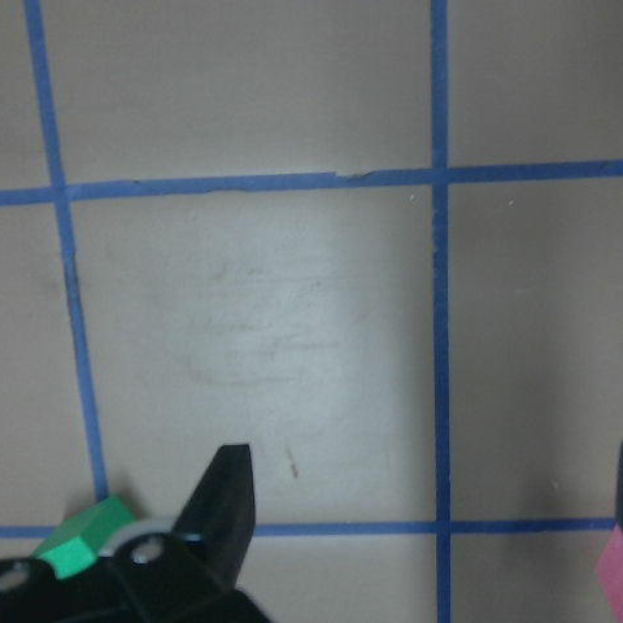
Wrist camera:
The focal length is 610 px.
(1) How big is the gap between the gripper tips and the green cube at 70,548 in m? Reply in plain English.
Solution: The green cube at 70,548 sits 0.325 metres from the gripper's fingertips.
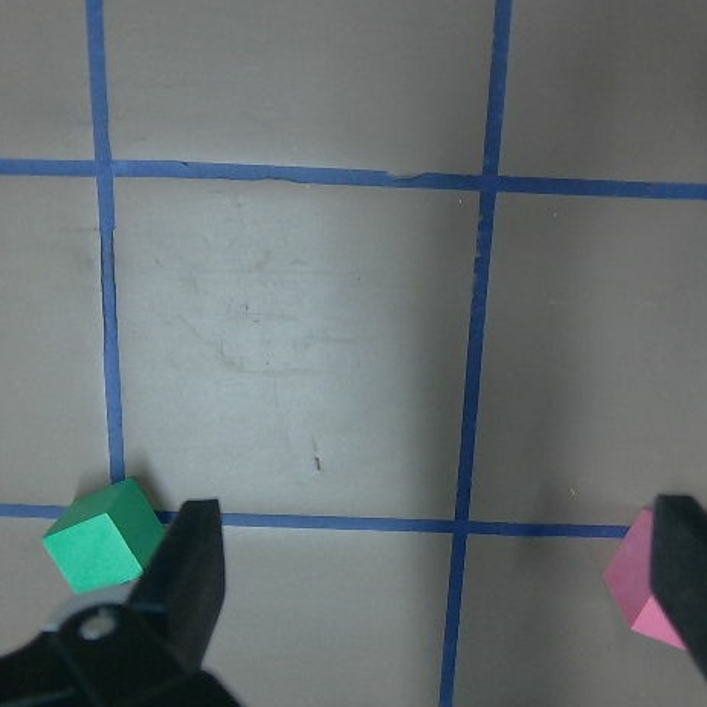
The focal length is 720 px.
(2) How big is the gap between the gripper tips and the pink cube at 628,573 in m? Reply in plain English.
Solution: The pink cube at 628,573 sits 0.386 metres from the gripper's fingertips.
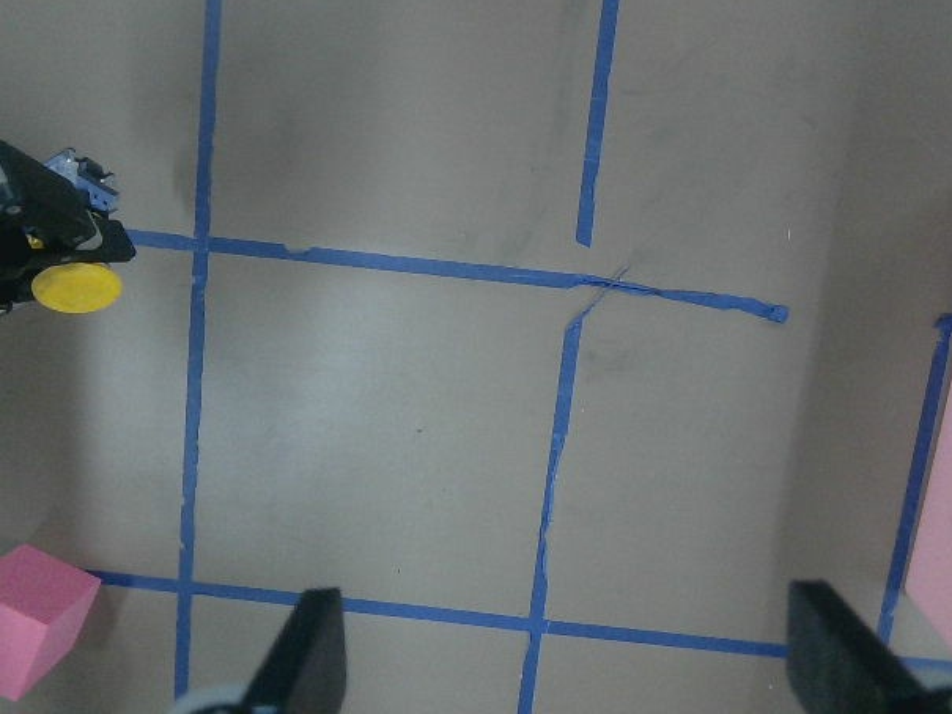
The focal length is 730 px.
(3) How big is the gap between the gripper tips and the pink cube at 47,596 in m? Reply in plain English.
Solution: The pink cube at 47,596 sits 0.447 metres from the gripper's fingertips.
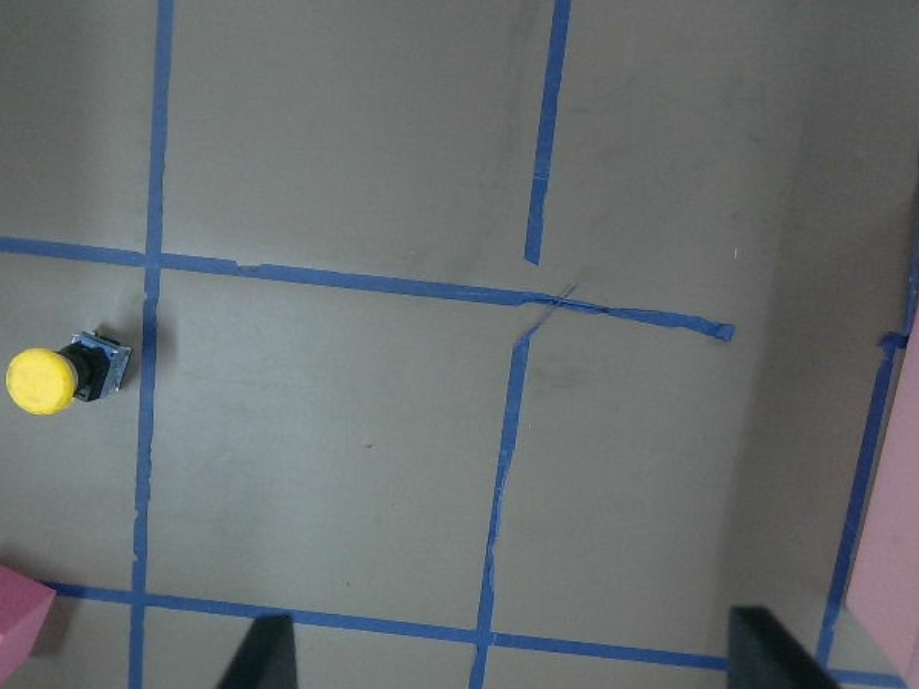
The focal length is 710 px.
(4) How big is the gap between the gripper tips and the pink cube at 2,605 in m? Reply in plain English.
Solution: The pink cube at 2,605 sits 0.444 metres from the gripper's fingertips.
